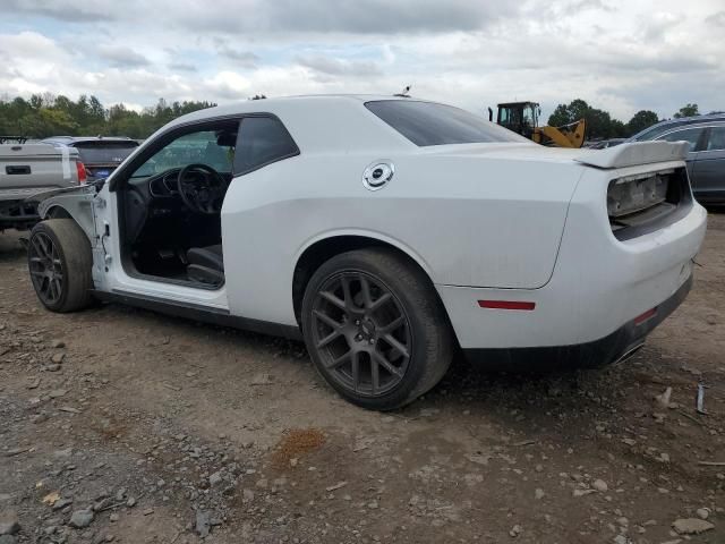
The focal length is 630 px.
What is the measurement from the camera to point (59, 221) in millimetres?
4801

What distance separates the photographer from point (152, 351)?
4055mm

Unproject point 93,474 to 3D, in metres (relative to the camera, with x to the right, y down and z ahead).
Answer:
(-1.13, 0.85, 2.64)

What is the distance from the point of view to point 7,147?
22.7 feet

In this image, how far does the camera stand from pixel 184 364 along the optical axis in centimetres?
383

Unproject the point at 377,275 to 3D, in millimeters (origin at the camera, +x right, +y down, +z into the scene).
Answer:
(70, 18, 2869)

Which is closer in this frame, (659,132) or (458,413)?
(458,413)

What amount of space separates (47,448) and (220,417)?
30.9 inches

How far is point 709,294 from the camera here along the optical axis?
5.14 metres

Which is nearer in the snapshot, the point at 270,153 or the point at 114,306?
the point at 270,153

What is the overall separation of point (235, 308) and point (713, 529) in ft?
8.23

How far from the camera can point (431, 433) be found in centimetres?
289

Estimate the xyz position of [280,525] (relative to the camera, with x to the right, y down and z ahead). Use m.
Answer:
(-0.30, 0.93, 2.29)

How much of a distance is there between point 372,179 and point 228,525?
61.8 inches

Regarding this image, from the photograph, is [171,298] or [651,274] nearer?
[651,274]

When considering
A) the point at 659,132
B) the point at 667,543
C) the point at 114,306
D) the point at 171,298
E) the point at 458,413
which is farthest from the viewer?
the point at 659,132

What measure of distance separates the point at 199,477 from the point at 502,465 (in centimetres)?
127

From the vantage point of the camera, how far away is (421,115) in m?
3.44

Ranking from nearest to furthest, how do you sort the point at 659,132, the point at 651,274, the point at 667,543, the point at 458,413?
the point at 667,543
the point at 651,274
the point at 458,413
the point at 659,132

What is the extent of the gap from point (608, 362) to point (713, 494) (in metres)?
0.61

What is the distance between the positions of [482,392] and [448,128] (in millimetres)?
1424

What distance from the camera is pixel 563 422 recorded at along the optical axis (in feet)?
9.73

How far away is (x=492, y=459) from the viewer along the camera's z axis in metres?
2.67
